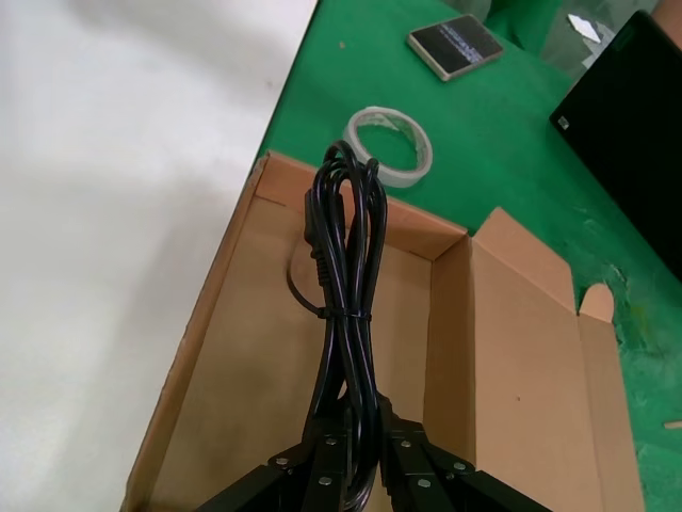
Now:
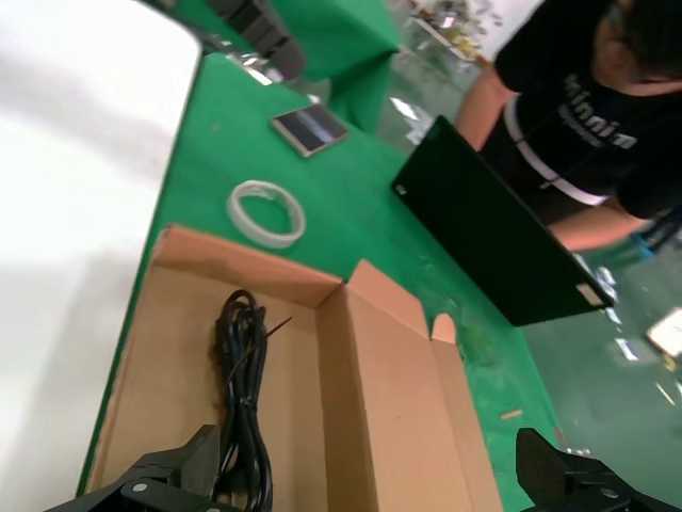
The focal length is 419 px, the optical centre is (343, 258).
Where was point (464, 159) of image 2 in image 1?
[666, 77]
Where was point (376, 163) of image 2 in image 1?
[535, 89]
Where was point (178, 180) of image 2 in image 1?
[292, 106]
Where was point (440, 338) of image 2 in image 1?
[591, 314]
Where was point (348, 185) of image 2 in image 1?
[495, 115]
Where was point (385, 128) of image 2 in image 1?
[558, 53]
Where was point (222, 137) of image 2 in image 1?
[347, 56]
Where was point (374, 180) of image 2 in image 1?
[529, 110]
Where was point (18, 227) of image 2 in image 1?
[127, 151]
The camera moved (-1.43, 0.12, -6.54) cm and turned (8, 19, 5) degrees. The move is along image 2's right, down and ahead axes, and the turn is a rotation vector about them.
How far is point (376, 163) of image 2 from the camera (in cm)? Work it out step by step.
Match in image 1: (535, 89)
Lens distortion: small
Corrected for the turn = (535, 89) rotated by (-8, -19, -5) degrees = (369, 156)
Parallax in x = 369 − 376 = -7 px, too small to triangulate
Depth ≈ 75.2 cm
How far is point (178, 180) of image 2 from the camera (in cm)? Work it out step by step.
Match in image 1: (292, 106)
Lens distortion: small
Corrected for the turn = (292, 106) rotated by (-8, -19, -5) degrees = (133, 169)
Parallax in x = 133 − 178 = -45 px
Pixels from centre = 133 − 343 = -210 px
Depth = (focal length × move right − pixels from centre × move ahead) ÷ parallax = (419 × (-1.43) − (-210) × (-6.54)) ÷ (-45) = (-599.17 − 1373.4) ÷ (-45) = -1972.57 ÷ (-45) = 43.8 cm
